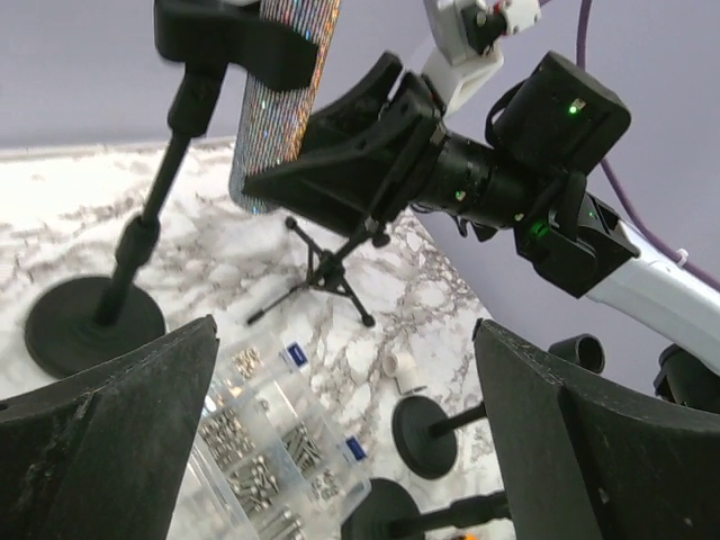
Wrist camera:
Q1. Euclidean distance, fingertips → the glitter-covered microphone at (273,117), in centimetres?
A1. 16

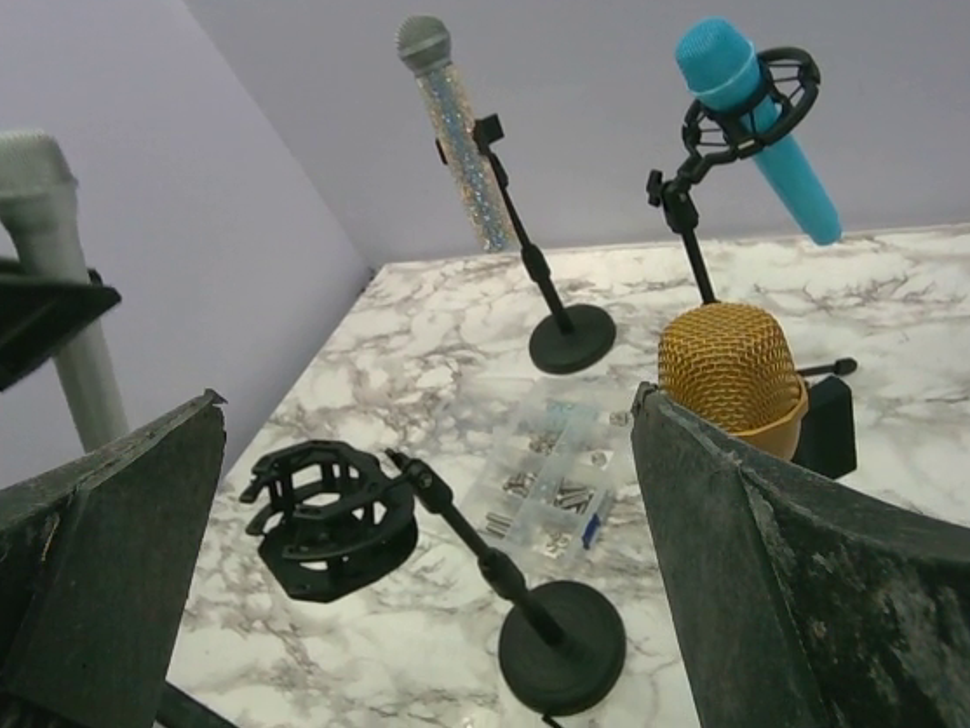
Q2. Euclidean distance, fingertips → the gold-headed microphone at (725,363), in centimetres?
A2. 11

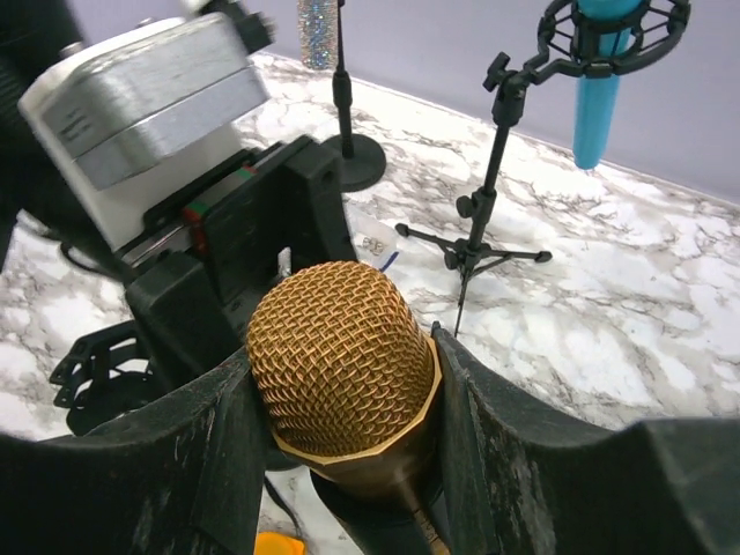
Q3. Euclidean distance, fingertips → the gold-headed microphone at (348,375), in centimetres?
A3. 5

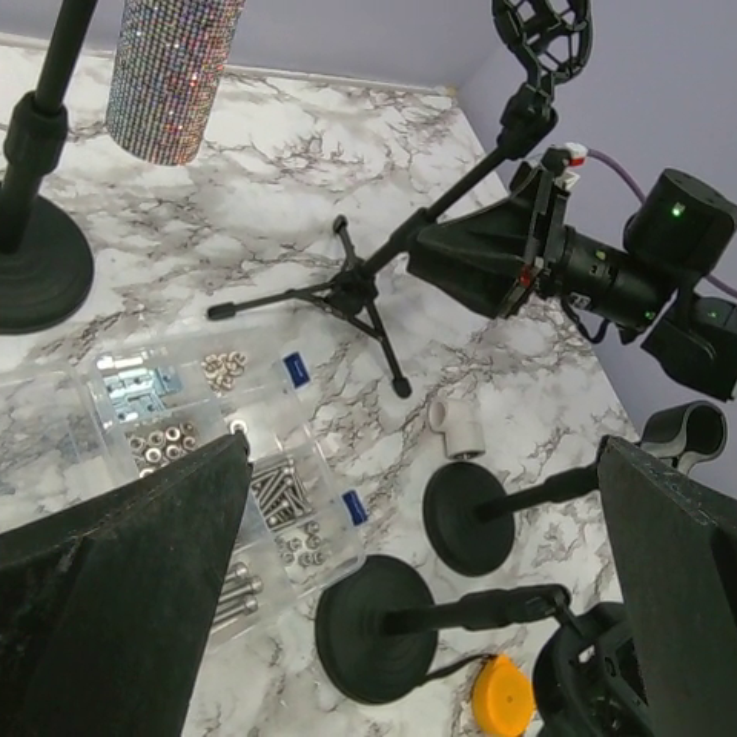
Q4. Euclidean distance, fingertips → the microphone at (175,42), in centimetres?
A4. 19

